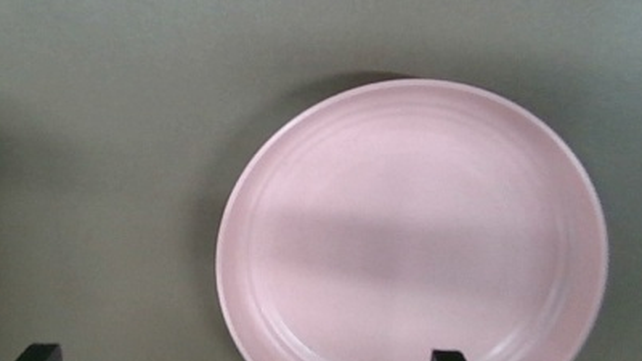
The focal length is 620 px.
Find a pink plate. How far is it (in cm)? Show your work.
Pixel: (411, 255)
Edges: (224, 313), (599, 202)
Size in the image = √((599 - 224)² + (313 - 202)²) = 391 px
Real size ≈ 20.1 cm
Depth = focal length × real size / size in the image = 620 × 20.1 / 391 = 31.9 cm
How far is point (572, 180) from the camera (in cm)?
31.3
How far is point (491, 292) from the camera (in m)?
0.340
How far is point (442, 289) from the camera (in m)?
0.341
